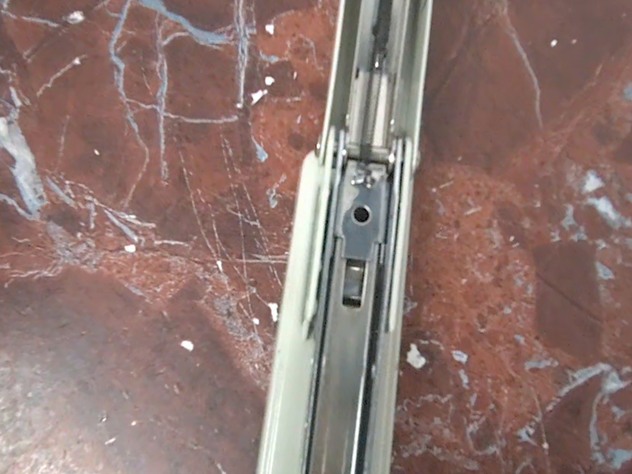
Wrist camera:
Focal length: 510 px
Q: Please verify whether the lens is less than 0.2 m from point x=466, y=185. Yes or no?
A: Yes
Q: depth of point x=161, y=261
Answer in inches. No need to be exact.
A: 6 in
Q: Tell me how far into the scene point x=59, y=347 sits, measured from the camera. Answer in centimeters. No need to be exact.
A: 14 cm
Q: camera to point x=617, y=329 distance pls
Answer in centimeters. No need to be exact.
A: 15 cm
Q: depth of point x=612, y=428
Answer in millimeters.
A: 142 mm
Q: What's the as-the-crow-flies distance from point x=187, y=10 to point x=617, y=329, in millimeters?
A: 156 mm
